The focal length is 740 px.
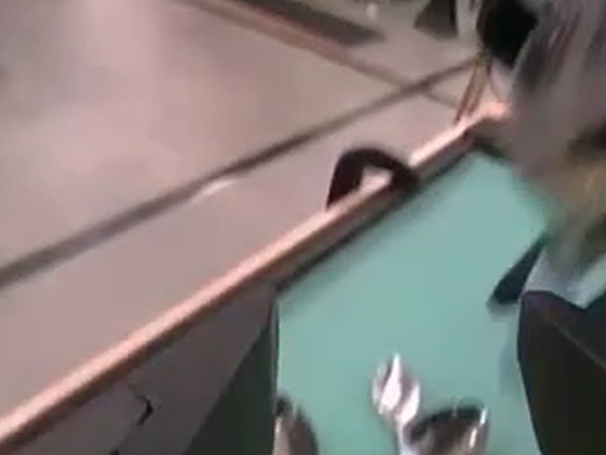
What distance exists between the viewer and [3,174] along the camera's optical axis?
7.201 ft

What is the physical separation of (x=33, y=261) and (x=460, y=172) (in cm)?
141.9

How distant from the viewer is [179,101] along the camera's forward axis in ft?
9.133

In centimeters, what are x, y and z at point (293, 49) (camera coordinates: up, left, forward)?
(82.4, 3.8, 339.0)

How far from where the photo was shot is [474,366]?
49.0cm

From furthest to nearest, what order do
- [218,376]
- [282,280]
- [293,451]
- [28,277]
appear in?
1. [28,277]
2. [282,280]
3. [293,451]
4. [218,376]

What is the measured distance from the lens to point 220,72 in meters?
3.068

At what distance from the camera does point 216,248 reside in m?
2.029

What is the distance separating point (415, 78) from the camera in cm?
329.6

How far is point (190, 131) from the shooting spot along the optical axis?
257.9 cm

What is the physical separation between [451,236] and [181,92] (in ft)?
7.738

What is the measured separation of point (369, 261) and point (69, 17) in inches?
123.98

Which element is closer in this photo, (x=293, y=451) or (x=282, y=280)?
(x=293, y=451)

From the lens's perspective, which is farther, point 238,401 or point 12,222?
point 12,222

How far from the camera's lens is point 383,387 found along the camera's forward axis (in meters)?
0.454

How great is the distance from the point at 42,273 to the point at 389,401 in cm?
155.8

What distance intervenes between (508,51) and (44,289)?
1.718m

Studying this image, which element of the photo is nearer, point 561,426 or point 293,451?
point 561,426

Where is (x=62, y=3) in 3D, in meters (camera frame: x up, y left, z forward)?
(1.060, 1.128, 3.494)

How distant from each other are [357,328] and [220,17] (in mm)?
3322

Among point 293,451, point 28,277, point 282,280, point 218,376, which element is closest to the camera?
point 218,376

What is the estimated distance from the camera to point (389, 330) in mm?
512

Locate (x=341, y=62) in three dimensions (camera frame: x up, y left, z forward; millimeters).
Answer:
(752, -181, 3347)
